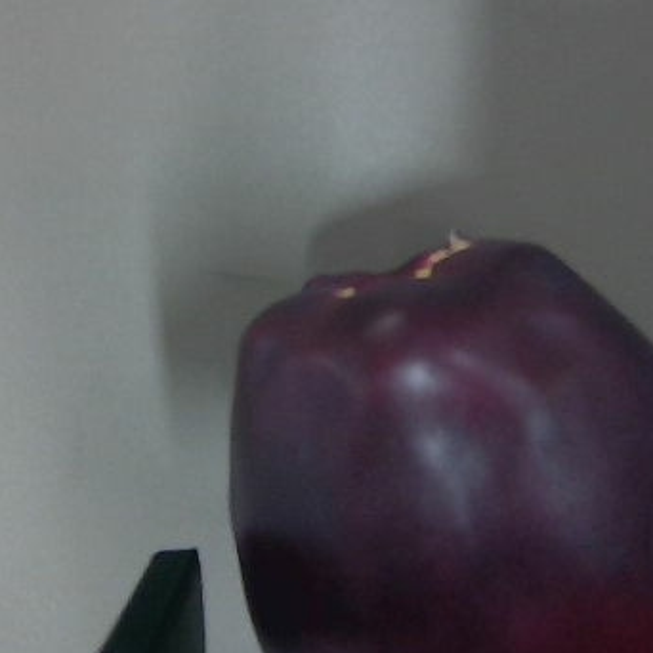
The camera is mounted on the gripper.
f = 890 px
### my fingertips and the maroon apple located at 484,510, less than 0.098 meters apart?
Yes

